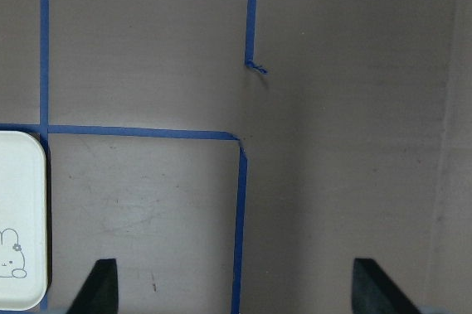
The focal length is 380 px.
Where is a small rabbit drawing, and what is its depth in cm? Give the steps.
Pixel: (2, 257)
Opposite edges: (2, 276), (3, 230)
Apparent size = sqrt((3 - 2)^2 + (276 - 230)^2) = 46 px
True size ≈ 6.0 cm
Distance from the camera = focal length * true size / apparent size = 380 * 6.0 / 46 = 49.6 cm
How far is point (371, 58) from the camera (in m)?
0.454
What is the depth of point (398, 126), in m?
0.462
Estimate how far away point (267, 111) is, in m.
0.460
